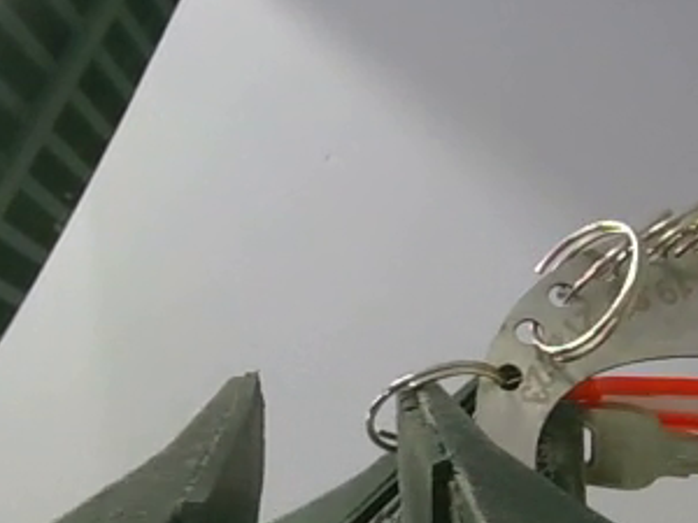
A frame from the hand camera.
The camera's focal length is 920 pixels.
Question: Who's farther from the camera here, pixel column 29, row 96 or pixel column 482, row 338?
Answer: Pixel column 29, row 96.

Question: Check: pixel column 468, row 147 nearer than 0.4 metres to camera? True or false?
Answer: False.

Question: How far is pixel column 482, row 338 located from pixel column 468, row 147?
Answer: About 0.179 metres.

